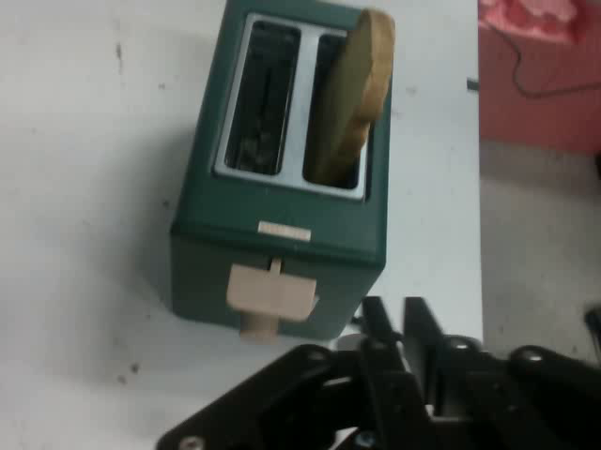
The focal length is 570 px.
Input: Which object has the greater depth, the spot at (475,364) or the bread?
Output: the bread
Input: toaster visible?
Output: yes
